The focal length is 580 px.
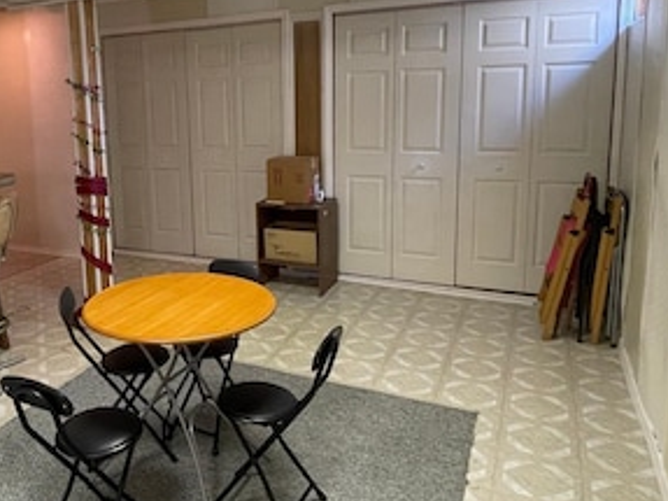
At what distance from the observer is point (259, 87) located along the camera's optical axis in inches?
205

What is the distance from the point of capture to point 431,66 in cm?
474

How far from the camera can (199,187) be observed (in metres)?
5.67

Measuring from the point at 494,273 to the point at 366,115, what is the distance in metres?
1.62

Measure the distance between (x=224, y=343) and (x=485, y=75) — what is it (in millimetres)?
3029

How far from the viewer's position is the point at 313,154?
17.0 feet

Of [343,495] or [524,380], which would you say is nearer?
[343,495]

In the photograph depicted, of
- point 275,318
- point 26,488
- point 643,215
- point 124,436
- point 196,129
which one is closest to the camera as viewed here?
point 124,436

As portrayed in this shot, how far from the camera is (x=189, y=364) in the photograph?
238 centimetres

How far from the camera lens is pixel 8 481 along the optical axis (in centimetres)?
246

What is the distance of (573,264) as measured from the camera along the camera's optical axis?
422cm

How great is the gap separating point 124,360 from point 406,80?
10.7 ft

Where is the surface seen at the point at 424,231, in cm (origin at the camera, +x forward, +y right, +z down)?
(510, 67, -19)

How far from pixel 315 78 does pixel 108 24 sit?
88.6 inches

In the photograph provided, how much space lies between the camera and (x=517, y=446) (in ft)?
10.0

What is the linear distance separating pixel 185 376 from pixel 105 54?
13.8 ft

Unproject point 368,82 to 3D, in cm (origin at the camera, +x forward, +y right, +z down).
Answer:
(490, 23, -142)

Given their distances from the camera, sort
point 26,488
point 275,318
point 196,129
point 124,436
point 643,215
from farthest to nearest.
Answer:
point 196,129, point 275,318, point 643,215, point 26,488, point 124,436

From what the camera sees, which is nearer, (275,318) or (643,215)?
(643,215)

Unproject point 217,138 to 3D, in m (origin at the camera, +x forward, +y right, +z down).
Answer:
(5.46, -1.17, -1.10)

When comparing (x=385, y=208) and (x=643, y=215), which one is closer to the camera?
(x=643, y=215)

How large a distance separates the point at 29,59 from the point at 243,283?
423 cm

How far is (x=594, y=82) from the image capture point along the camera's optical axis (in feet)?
14.7
